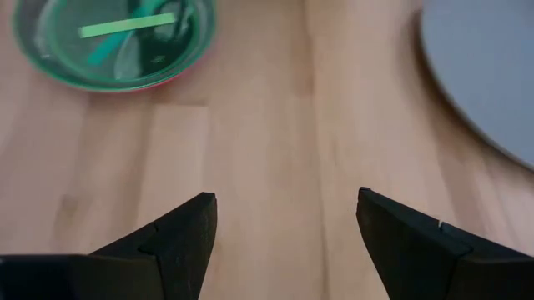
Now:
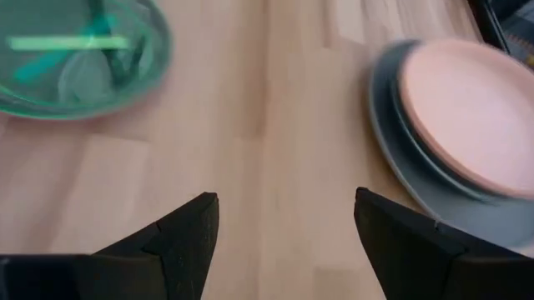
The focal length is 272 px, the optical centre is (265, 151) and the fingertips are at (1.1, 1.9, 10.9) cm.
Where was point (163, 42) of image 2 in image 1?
[207, 10]
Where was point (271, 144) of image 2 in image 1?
[323, 100]
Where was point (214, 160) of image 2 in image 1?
[270, 120]
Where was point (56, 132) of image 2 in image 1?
[127, 105]
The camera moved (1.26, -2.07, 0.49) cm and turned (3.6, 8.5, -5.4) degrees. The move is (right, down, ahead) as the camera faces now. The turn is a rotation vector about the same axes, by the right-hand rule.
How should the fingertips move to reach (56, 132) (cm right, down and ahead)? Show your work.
In image 1: (127, 105)
Lens distortion: small
Corrected for the turn = (127, 105) rotated by (-3.6, -8.5, 5.4) degrees = (78, 103)
Disparity in y = 103 − 132 = -29 px
Pixels from centre = 103 − 151 = -48 px
Depth = (focal length × move down − pixels from centre × move ahead) / disparity = (272 × (-2.07) − (-48) × 0.49) / (-29) = (-563.04 − (-23.52)) / (-29) = -539.52 / (-29) = 18.6 cm
Right of the camera ≈ -14.5 cm
Down from the camera ≈ -1.3 cm
From the fingertips = (right, down, depth) − fingertips = (-14.5, -1.3, 18.6) − (1.1, 1.9, 10.9) = (-15.6, -3.2, 7.7) cm
If I closed now, would that point be between the fingertips? no
